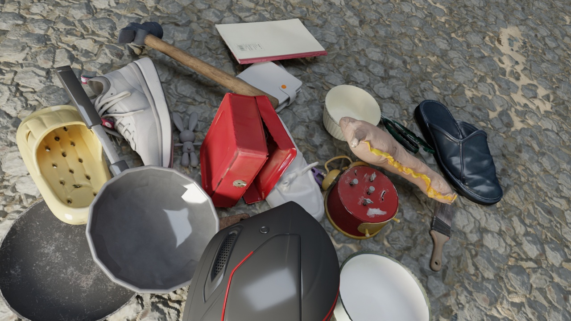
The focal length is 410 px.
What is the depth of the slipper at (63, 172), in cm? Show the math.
Opposite edges: (26, 116), (86, 221)
Real size across the line of sight ≈ 18.1 cm
Size in pixels = √((86 − 26)² + (221 − 116)²) = 121 px
Depth = focal length × real size / size in pixels = 410 × 18.1 / 121 = 61.3 cm
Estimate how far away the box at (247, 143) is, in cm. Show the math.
Opposite edges: (230, 92), (230, 207)
Real size across the line of sight ≈ 18.3 cm
Size in pixels = 207 − 92 = 115 px
Depth = focal length × real size / size in pixels = 410 × 18.3 / 115 = 65.2 cm
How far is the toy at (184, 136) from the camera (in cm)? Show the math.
Opposite edges: (191, 113), (195, 167)
Real size across the line of sight ≈ 9.6 cm
Size in pixels = √((195 − 191)² + (167 − 113)²) = 54 px
Depth = focal length × real size / size in pixels = 410 × 9.6 / 54 = 72.9 cm
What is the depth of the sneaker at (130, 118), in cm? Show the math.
Opposite edges: (130, 62), (165, 167)
Real size across the line of sight ≈ 18.4 cm
Size in pixels = √((165 − 130)² + (167 − 62)²) = 111 px
Depth = focal length × real size / size in pixels = 410 × 18.4 / 111 = 68.0 cm
